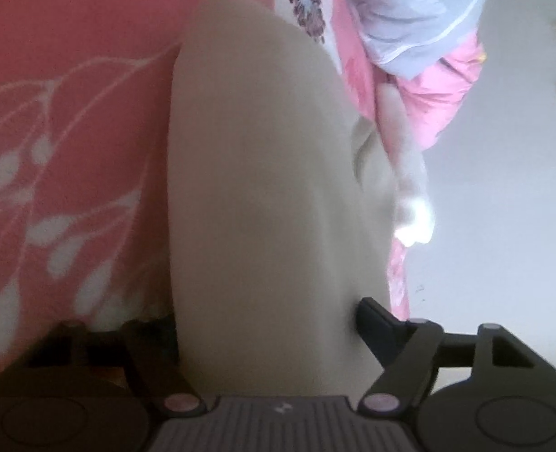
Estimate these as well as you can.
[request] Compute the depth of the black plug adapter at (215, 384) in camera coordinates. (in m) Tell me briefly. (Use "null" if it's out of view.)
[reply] null
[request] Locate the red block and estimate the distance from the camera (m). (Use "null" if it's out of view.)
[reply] null
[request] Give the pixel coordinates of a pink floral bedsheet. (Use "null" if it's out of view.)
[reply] (30, 51)
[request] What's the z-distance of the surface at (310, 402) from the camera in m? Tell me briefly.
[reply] About 0.062 meters.
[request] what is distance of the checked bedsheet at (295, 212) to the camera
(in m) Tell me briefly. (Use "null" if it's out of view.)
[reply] null
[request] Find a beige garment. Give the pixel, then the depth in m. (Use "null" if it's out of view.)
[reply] (261, 169), 0.110 meters
